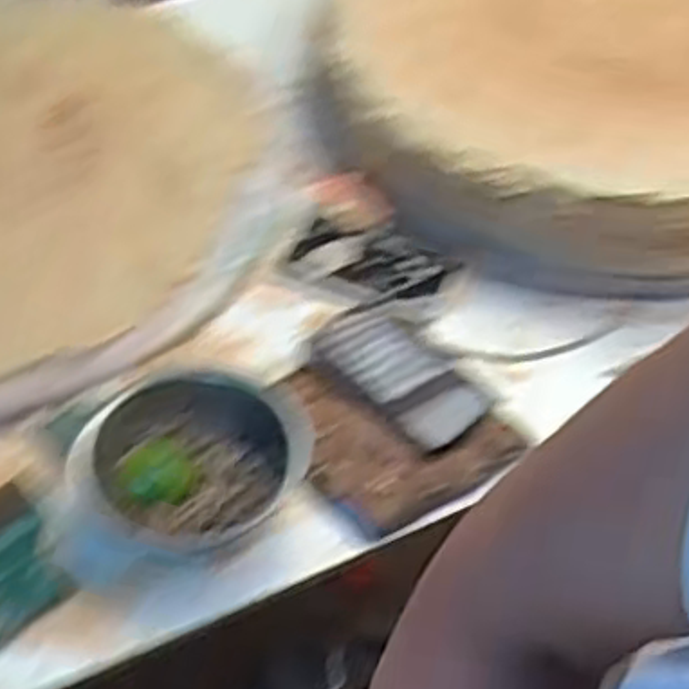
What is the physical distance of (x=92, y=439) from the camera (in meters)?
0.829

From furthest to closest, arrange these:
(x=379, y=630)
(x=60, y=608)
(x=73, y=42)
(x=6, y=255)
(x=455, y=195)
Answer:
(x=379, y=630), (x=73, y=42), (x=6, y=255), (x=455, y=195), (x=60, y=608)

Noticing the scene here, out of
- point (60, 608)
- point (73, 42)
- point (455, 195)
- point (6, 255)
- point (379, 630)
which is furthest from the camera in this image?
point (379, 630)

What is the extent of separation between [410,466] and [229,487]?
14.3 centimetres

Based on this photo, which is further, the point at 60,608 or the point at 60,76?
the point at 60,76

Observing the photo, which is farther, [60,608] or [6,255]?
[6,255]

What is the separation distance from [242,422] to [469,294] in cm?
25.0

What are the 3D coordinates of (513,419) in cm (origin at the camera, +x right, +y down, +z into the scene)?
(14.1, 6.3, 90.4)

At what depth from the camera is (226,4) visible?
1.267m

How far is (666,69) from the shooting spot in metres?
1.040

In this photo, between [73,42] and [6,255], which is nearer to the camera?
[6,255]

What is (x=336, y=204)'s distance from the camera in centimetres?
105.3

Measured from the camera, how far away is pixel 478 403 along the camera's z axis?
0.900m

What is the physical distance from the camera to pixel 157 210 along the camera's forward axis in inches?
42.86

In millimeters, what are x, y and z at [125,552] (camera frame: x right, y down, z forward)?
(-159, 152, 805)

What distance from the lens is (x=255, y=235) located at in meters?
1.058

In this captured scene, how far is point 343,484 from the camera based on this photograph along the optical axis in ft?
2.799

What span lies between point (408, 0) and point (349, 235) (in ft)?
0.945

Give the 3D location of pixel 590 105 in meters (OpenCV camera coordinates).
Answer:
(0.239, -0.232, 1.053)

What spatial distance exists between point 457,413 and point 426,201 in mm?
212

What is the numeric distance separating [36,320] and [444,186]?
1.418 ft

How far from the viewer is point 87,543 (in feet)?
2.644

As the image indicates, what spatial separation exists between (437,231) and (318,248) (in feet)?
0.374
